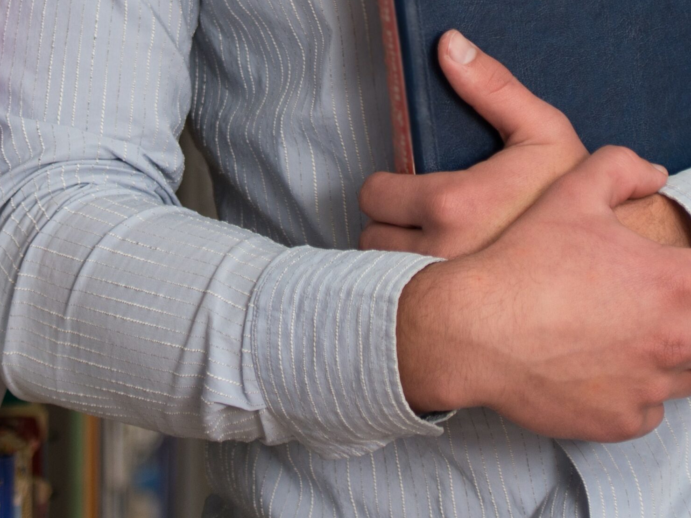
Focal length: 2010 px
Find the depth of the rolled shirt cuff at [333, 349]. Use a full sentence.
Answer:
The distance between the lens and the rolled shirt cuff at [333, 349] is 90.9 cm.
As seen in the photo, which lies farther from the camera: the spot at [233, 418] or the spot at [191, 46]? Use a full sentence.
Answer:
From the camera's viewpoint, the farther of the spot at [233, 418] and the spot at [191, 46] is the spot at [191, 46].
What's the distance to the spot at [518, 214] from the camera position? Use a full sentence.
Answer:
Measured from the camera, the spot at [518, 214] is 92.0 cm away.
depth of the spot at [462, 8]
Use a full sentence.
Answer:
The distance between the lens and the spot at [462, 8] is 93.3 cm.
